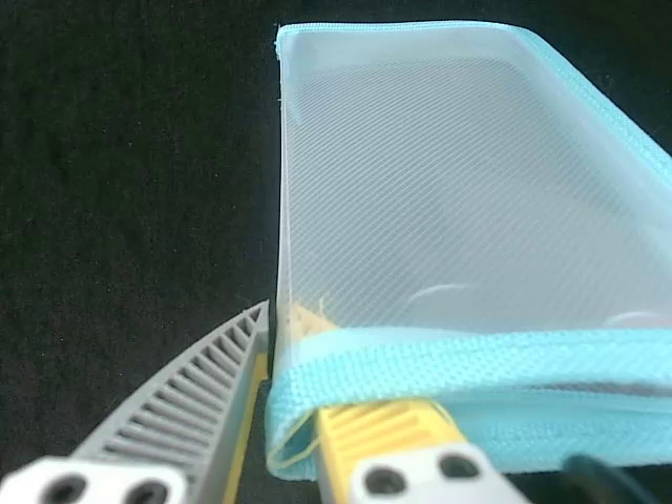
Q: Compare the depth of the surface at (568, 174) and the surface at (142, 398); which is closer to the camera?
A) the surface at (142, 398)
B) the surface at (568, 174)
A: A
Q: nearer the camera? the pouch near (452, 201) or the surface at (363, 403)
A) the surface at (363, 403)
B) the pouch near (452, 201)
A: A
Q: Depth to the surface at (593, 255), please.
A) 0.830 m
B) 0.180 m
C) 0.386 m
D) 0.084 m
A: B
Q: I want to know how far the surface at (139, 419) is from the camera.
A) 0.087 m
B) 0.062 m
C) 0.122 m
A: A
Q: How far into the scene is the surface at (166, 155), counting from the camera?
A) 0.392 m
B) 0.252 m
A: B
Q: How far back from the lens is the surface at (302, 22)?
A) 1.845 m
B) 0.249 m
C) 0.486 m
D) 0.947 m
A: B
